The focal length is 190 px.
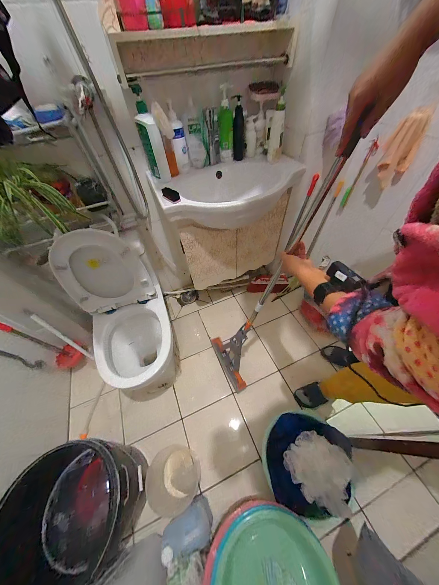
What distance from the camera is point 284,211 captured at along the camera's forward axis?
97.0cm

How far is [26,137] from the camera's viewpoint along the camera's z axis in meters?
0.574

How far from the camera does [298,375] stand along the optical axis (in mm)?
1134

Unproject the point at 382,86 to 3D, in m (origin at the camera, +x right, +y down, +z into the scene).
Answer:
(0.270, -0.342, 0.315)

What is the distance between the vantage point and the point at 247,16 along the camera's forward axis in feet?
1.964

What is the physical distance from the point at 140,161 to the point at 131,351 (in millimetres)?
929

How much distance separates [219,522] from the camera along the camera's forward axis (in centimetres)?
80.0

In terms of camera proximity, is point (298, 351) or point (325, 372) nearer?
point (325, 372)

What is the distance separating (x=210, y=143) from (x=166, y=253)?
2.148ft

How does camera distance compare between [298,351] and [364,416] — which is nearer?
[364,416]

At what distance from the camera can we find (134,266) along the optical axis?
914mm

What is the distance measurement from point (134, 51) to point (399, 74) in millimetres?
692

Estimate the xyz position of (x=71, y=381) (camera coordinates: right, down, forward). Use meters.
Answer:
(-0.881, 0.527, 1.130)

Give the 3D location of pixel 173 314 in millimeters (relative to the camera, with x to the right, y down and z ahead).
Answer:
(-361, 172, 1506)

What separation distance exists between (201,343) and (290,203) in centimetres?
100.6

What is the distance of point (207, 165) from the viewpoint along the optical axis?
87.5cm

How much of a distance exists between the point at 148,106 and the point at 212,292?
110.8cm

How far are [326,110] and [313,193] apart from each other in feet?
0.991

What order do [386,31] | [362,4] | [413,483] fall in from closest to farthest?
[362,4] → [386,31] → [413,483]

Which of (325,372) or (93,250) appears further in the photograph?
(325,372)

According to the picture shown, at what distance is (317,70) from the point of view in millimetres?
664

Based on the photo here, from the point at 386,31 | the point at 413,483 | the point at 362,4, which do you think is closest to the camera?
the point at 362,4

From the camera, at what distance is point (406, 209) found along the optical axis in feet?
2.750
